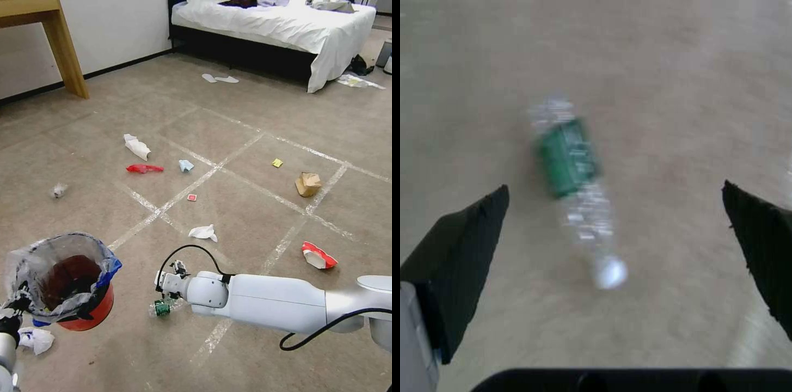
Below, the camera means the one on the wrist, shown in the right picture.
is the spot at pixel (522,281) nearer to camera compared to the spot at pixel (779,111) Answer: yes
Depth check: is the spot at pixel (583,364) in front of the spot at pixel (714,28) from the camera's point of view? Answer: yes
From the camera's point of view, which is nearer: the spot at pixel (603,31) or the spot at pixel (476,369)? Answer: spot at pixel (476,369)
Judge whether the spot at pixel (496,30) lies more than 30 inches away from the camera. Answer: no
